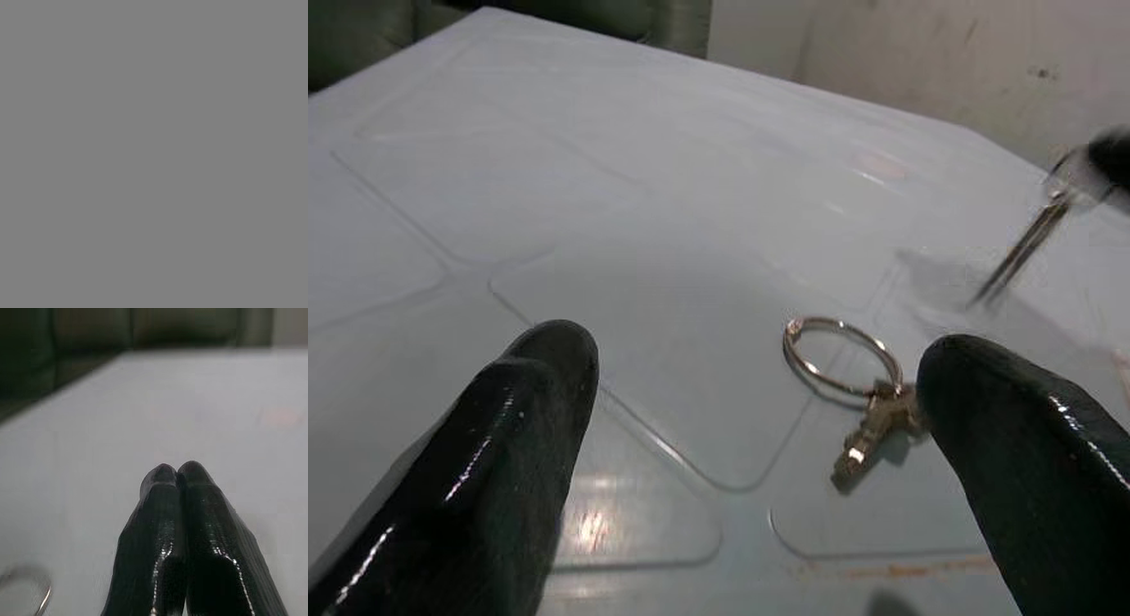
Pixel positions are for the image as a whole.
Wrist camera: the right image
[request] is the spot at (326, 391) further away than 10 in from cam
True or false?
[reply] False
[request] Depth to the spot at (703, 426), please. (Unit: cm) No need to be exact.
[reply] 13 cm
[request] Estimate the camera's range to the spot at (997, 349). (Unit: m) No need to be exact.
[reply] 0.09 m
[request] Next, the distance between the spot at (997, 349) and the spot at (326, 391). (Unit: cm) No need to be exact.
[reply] 13 cm
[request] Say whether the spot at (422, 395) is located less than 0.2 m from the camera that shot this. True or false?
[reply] True
